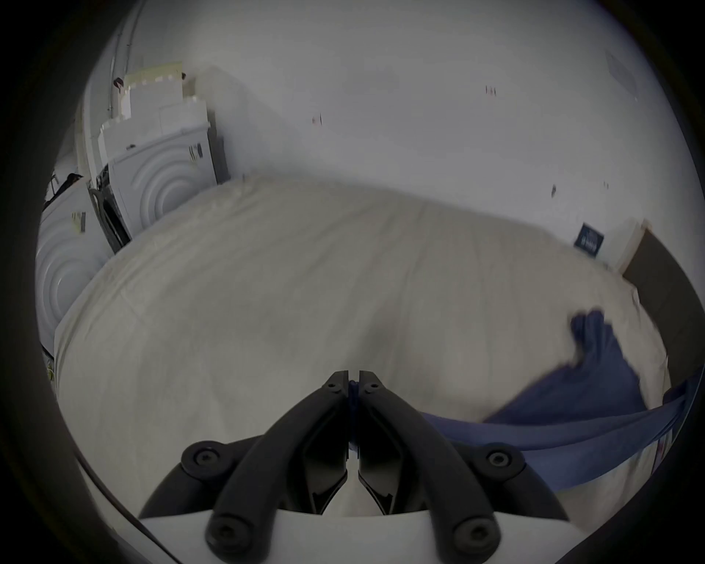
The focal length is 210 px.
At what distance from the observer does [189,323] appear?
0.796 feet

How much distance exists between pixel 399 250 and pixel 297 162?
0.740 m

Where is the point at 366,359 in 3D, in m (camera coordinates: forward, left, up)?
(0.223, -0.015, -0.087)

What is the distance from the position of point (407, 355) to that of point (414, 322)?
0.051m

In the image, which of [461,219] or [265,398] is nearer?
[265,398]

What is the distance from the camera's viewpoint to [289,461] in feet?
0.142

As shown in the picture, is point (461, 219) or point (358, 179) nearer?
point (461, 219)

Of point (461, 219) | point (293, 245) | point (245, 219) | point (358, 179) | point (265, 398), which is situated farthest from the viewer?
point (358, 179)

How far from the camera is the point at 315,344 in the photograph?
9.30 inches

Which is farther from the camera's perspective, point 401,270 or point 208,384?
point 401,270

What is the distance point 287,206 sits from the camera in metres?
0.540

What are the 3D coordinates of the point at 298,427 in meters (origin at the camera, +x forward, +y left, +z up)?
(0.060, 0.019, -0.051)

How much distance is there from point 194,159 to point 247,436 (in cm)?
115.5

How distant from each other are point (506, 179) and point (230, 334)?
2.971 feet

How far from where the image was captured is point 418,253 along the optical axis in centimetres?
38.6

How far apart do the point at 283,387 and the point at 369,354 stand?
0.335ft

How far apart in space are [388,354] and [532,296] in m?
0.319

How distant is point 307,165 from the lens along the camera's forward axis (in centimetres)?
82.5

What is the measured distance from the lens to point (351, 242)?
15.84 inches

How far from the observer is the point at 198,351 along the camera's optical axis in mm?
214

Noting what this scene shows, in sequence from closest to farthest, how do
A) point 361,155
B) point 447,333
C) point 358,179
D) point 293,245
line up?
point 447,333, point 293,245, point 361,155, point 358,179

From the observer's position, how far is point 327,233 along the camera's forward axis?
0.427 meters

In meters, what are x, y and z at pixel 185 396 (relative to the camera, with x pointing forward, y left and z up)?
(0.168, 0.198, -0.135)
